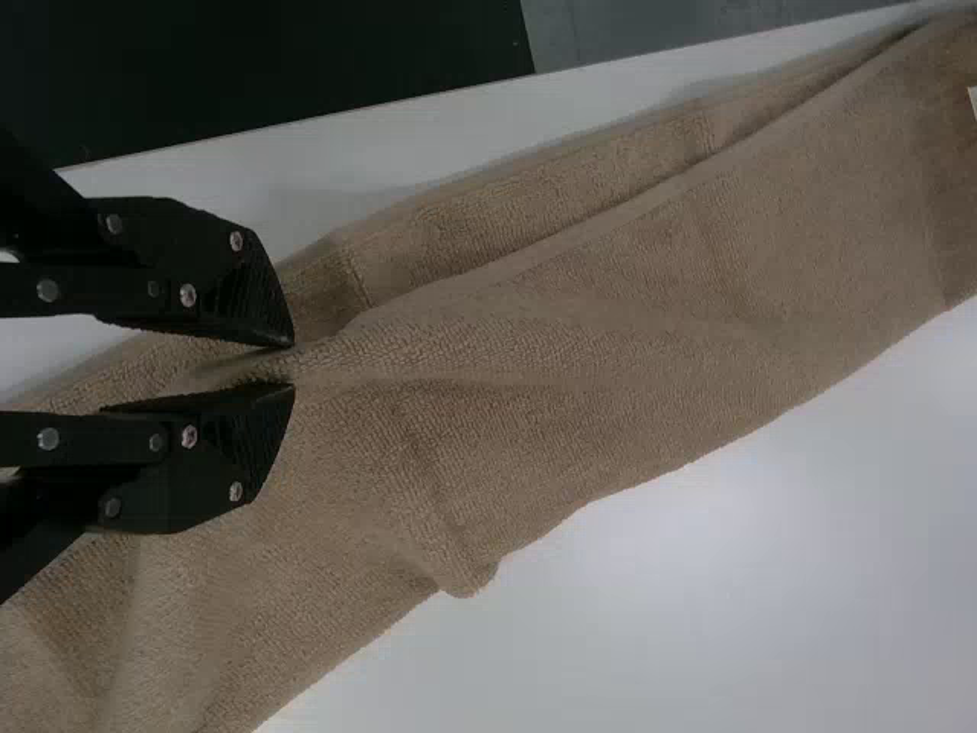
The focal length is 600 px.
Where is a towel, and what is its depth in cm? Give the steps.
Location: (585, 313)
Edge pixels: (398, 204), (564, 517)
Size in the image = √((564 - 398)² + (517 - 204)²) = 354 px
True size ≈ 16.2 cm
Distance from the camera = focal length × true size / size in the image = 600 × 16.2 / 354 = 27.5 cm
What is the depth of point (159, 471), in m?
0.13
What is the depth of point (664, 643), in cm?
35.4
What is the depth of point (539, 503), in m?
0.28
